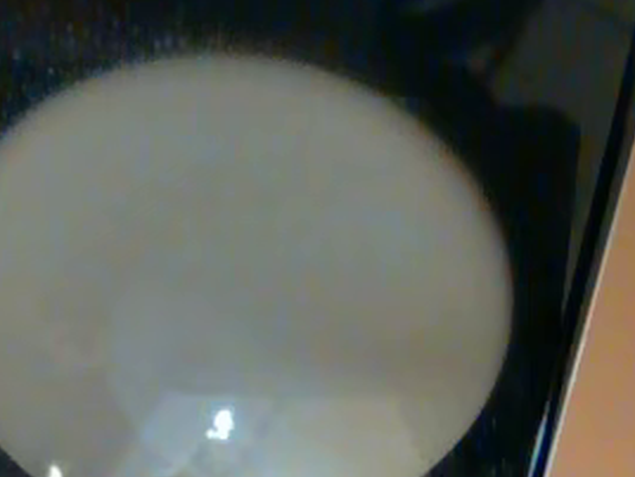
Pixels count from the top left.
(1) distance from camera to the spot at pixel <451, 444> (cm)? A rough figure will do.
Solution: 8
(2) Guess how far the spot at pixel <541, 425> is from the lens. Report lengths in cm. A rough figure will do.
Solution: 8
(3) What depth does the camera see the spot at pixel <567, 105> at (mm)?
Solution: 68
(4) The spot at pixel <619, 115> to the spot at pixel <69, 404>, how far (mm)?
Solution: 59
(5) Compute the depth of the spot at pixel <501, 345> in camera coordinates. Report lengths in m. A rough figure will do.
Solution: 0.08
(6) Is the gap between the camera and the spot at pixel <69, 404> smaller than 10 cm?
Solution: Yes
